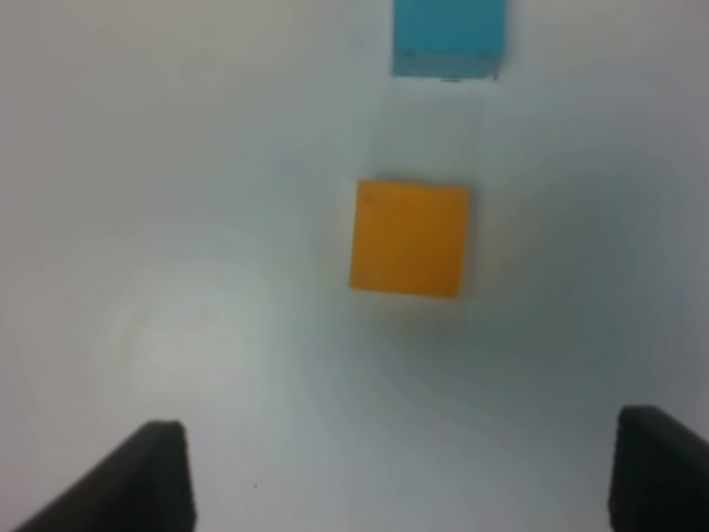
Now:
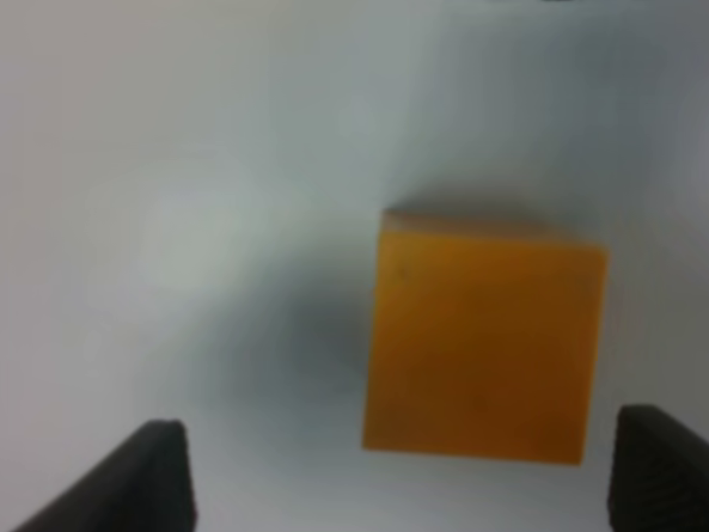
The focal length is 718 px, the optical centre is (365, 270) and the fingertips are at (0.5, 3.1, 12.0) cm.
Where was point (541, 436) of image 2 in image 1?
[436, 282]
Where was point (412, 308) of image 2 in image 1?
[374, 216]
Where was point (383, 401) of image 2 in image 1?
[360, 263]
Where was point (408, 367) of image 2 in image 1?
[373, 246]
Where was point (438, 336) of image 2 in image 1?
[387, 231]
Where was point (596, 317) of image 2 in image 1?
[465, 222]
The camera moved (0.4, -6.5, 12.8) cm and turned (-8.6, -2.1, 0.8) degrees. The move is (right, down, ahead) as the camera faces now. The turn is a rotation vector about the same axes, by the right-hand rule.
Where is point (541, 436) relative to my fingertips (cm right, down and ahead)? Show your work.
In image 1: (436, 282)
Lens distortion: small
Corrected for the turn = (436, 282) rotated by (8.6, 2.1, -0.8) degrees = (463, 172)
Disparity in y = 172 − 436 = -264 px
Pixels from centre = 172 − 270 = -98 px
Depth = (focal length × move down − pixels from centre × move ahead) / disparity = (718 × (-6.5) − (-98) × 12.8) / (-264) = (-4667 − (-1254.4)) / (-264) = -3412.6 / (-264) = 12.9 cm
Right of the camera = (x − centre x) × depth / focal length = (541 − 365) × 12.9 / 718 = 3.2 cm
Down from the camera = (y − centre y) × depth / focal length = (436 − 270) × 12.9 / 718 = 3.0 cm
Offset = (right, down, depth) − fingertips = (3.2, 3.0, 12.9) − (0.5, 3.1, 12.0) = (2.7, -0.1, 0.9) cm
Between the fingers? maybe
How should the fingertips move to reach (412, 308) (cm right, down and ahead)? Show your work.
In image 1: (374, 216)
Lens distortion: small
Corrected for the turn = (374, 216) rotated by (8.6, 2.1, -0.8) degrees = (399, 105)
Disparity in y = 105 − 308 = -203 px
Pixels from centre = 105 − 270 = -165 px
Depth = (focal length × move down − pixels from centre × move ahead) / disparity = (718 × (-6.5) − (-165) × 12.8) / (-203) = (-4667 − (-2112)) / (-203) = -2555 / (-203) = 12.6 cm
Right of the camera = (x − centre x) × depth / focal length = (412 − 365) × 12.6 / 718 = 0.8 cm
Down from the camera = (y − centre y) × depth / focal length = (308 − 270) × 12.6 / 718 = 0.7 cm
Offset = (right, down, depth) − fingertips = (0.8, 0.7, 12.6) − (0.5, 3.1, 12.0) = (0.3, -2.4, 0.6) cm
Between the fingers? no
